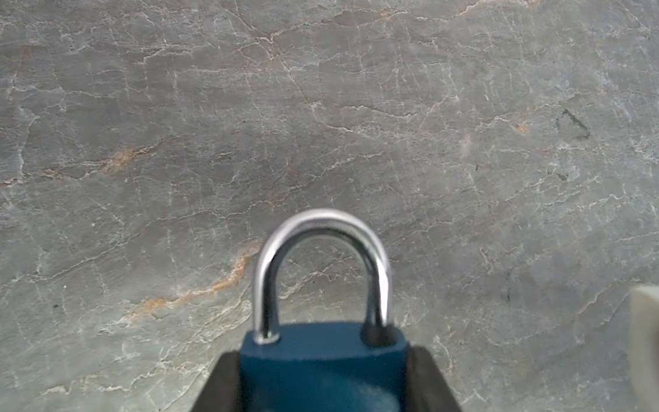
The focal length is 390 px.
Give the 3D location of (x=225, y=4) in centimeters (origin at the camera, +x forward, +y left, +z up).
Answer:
(32.2, 9.0, 16.4)

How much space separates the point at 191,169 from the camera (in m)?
0.30

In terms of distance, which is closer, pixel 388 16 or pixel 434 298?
pixel 434 298

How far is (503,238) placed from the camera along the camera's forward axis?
0.39 metres

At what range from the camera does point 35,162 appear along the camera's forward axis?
262 mm

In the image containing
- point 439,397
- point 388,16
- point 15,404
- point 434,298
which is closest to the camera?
point 439,397

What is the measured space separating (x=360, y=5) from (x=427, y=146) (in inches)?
5.71

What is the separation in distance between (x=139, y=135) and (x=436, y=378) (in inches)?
10.67

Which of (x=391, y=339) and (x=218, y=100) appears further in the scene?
(x=218, y=100)

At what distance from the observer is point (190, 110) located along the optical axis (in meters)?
0.30

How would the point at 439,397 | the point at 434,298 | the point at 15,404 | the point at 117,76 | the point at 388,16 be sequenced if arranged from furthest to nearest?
the point at 388,16
the point at 434,298
the point at 117,76
the point at 15,404
the point at 439,397

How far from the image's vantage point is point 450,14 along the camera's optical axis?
0.41 metres

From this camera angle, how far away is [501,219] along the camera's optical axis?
0.39m

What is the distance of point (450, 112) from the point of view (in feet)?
1.27

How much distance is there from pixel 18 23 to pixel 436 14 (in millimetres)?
371

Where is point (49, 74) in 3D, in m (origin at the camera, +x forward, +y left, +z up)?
(0.270, 0.204, 0.089)

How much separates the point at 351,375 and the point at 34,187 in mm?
270

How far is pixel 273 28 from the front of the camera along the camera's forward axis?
334 mm

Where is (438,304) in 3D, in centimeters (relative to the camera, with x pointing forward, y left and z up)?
(35.4, -9.2, -7.6)

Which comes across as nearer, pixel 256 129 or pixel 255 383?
pixel 255 383

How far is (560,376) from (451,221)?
0.16 metres

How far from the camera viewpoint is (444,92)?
390 millimetres

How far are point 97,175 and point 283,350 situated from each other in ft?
0.80
